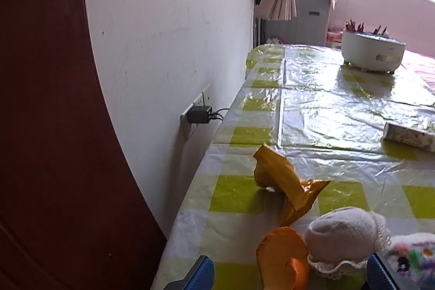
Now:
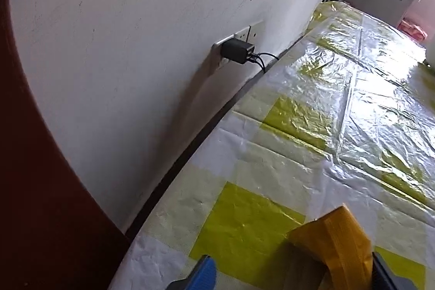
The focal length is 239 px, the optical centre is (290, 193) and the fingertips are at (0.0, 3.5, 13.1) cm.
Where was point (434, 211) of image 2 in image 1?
[360, 152]
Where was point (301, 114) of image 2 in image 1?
[251, 132]
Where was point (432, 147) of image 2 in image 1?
[353, 118]
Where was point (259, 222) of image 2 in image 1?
[242, 186]
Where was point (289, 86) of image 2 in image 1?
[240, 120]
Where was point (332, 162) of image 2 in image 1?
[276, 148]
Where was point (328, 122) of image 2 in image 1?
[269, 131]
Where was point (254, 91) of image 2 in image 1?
[219, 130]
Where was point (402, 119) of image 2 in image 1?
[324, 110]
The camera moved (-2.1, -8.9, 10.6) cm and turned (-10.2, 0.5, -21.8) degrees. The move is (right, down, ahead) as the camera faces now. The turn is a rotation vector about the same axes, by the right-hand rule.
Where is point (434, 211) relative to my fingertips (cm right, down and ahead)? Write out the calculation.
Same point in image 1: (360, 152)
Lens distortion: significant, but it mostly cancels in the depth
With the camera's turn undone = (360, 152) rotated by (10.2, -0.5, 21.8) degrees = (379, 138)
Shift in y = 138 − 211 = -73 px
Pixels from centre = 138 − 193 = -55 px
Depth = (focal length × move down − pixels from centre × move ahead) / shift = (239 × (-8.9) − (-55) × 10.6) / (-73) = (-2127.1 − (-583)) / (-73) = -1544.1 / (-73) = 21.2 cm
Right of the camera ≈ 14.8 cm
Down from the camera ≈ 1.8 cm
From the fingertips = (right, down, depth) − fingertips = (14.8, 1.8, 21.2) − (0.0, 3.5, 13.1) = (14.8, -1.7, 8.1) cm
Between the fingers? no
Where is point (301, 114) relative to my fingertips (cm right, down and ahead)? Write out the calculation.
Same point in image 1: (251, 132)
Lens distortion: small
With the camera's turn undone = (251, 132) rotated by (10.2, -0.5, 21.8) degrees = (282, 73)
Shift in y = 73 − 114 = -41 px
Pixels from centre = 73 − 193 = -120 px
Depth = (focal length × move down − pixels from centre × move ahead) / shift = (239 × (-8.9) − (-120) × 10.6) / (-41) = (-2127.1 − (-1272)) / (-41) = -855.1 / (-41) = 20.9 cm
Right of the camera ≈ 1.0 cm
Down from the camera ≈ -7.3 cm
From the fingertips = (right, down, depth) − fingertips = (1.0, -7.3, 20.9) − (0.0, 3.5, 13.1) = (1.0, -10.8, 7.8) cm
Between the fingers? no
